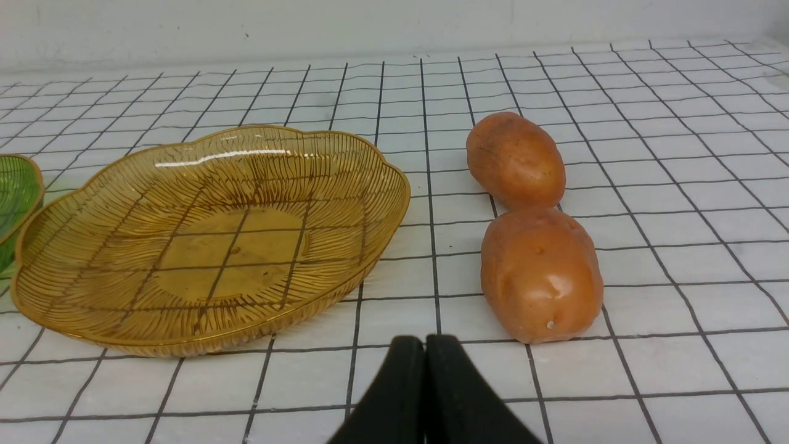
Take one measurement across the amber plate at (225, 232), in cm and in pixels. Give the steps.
Real size ≈ 24.4 cm
Edge pixels: (11, 291), (409, 195)
Size in the image = √((409 - 11)² + (291 - 195)²) = 409 px
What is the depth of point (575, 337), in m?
0.316
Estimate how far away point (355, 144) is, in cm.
44.3
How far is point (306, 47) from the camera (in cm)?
74.4
